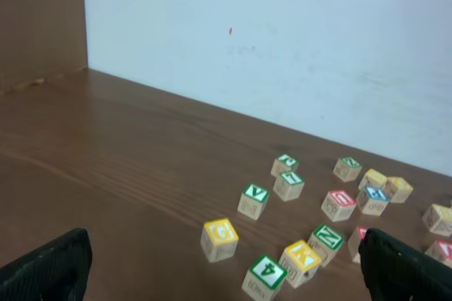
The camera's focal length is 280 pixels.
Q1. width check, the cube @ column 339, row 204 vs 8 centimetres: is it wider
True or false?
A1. false

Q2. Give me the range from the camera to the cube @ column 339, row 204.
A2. About 37.7 centimetres from the camera.

